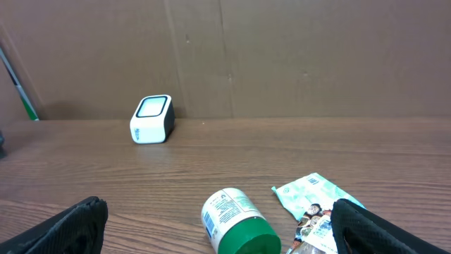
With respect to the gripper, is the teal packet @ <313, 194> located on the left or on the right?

Right for the teal packet @ <313, 194>.

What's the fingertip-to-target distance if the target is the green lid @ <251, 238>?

Distance is 146 mm.

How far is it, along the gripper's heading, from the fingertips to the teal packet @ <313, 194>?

I'd say 180 mm.

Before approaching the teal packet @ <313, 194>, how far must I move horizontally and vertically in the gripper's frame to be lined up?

Move 125 mm right and 148 mm down.

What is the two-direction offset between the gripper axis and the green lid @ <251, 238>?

It's 26 mm right and 117 mm down.

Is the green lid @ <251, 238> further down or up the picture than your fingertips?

In the picture, the green lid @ <251, 238> appears further down.

